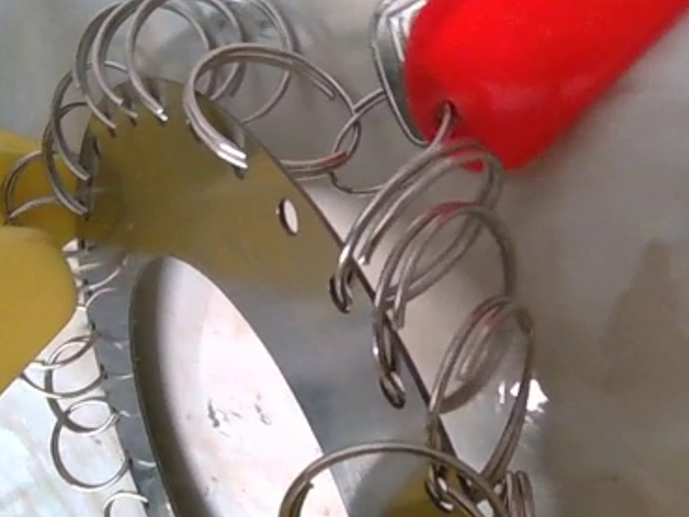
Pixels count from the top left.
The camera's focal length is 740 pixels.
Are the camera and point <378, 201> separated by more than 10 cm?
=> Nope.
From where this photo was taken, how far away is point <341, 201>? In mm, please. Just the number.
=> 110
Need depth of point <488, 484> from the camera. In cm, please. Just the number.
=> 7.6
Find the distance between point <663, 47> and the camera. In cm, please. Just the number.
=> 7.0
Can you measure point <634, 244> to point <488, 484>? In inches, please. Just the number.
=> 1.2
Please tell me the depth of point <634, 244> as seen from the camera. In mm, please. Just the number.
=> 77
